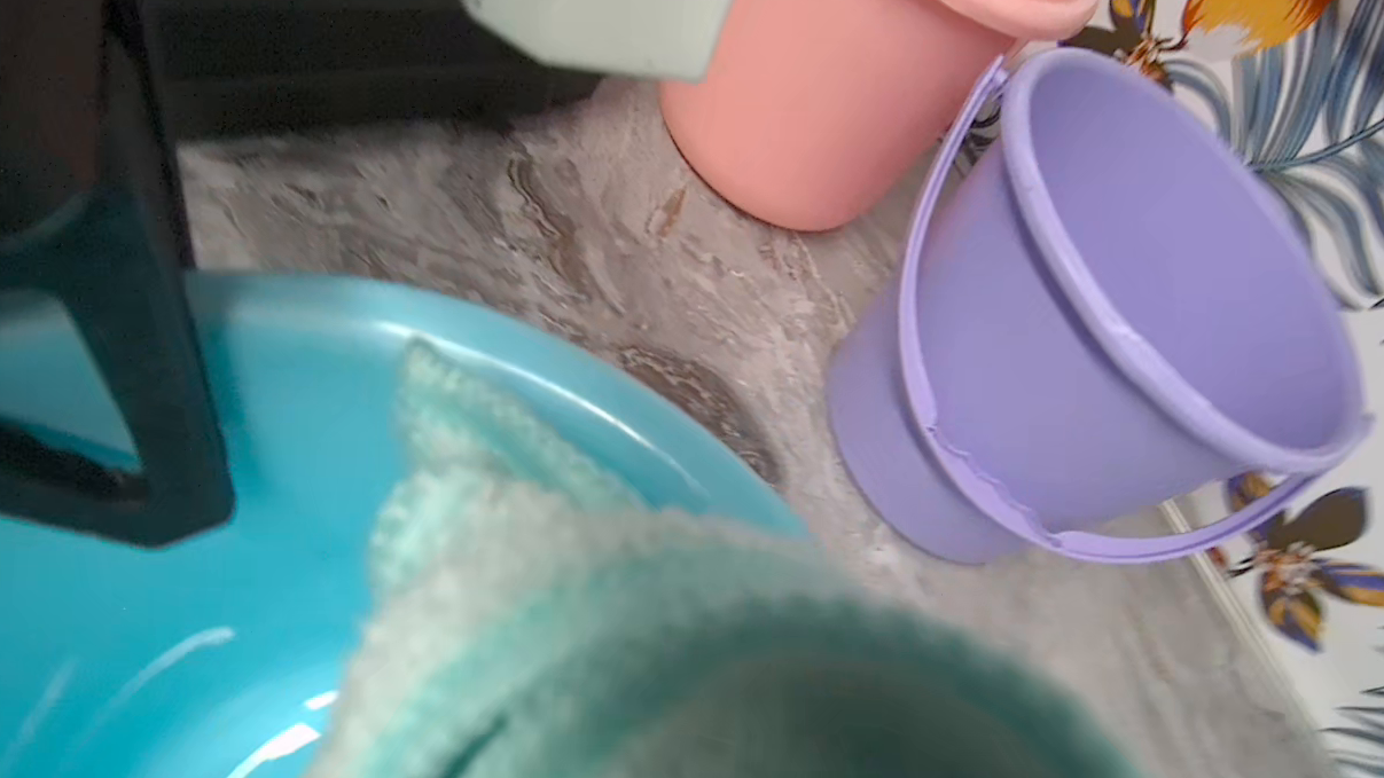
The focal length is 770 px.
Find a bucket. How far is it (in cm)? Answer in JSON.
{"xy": [1097, 354], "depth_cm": 29.5}
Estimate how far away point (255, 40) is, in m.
0.324
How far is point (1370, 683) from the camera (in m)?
0.533
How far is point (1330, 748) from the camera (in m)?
0.555
